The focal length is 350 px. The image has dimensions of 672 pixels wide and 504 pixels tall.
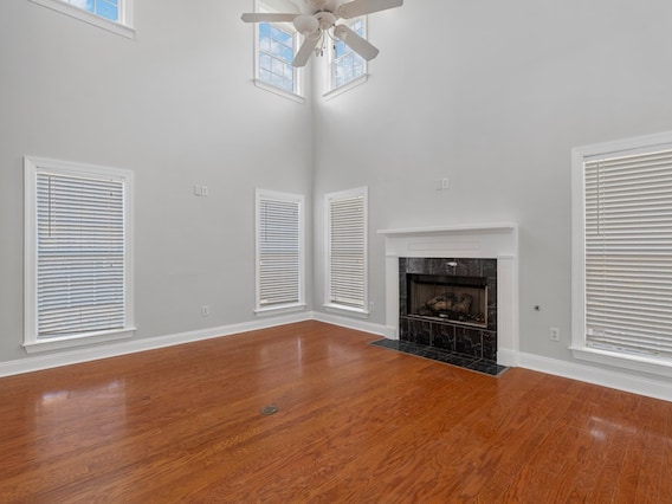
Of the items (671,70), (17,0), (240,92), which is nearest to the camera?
(671,70)

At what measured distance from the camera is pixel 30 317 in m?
3.65

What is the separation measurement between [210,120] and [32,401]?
148 inches

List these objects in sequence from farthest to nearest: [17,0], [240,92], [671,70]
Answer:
[240,92] > [17,0] > [671,70]

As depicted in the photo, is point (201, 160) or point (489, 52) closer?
point (489, 52)

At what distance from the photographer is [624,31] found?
3.06m

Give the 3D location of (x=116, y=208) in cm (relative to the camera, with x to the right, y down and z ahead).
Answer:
(-260, -51, 421)

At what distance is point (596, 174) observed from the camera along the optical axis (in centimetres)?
323

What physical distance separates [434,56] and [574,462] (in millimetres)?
4413

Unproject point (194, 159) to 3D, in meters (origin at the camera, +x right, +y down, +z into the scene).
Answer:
(-1.91, -1.26, 4.80)

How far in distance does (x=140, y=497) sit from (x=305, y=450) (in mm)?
907

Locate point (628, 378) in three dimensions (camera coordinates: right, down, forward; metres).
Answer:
(2.56, 1.10, 3.07)

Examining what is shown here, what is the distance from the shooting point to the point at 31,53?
3.66 m

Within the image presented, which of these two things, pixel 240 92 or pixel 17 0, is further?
pixel 240 92

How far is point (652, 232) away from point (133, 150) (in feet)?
17.7

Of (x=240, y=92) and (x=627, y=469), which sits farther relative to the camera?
(x=240, y=92)

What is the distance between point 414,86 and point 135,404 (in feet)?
15.4

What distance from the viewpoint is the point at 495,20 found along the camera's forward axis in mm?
3890

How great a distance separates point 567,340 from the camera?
134 inches

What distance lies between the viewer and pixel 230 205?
5.16m

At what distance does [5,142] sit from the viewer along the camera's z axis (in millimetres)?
3522

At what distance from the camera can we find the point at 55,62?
3.78m

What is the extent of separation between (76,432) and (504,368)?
3.72 meters
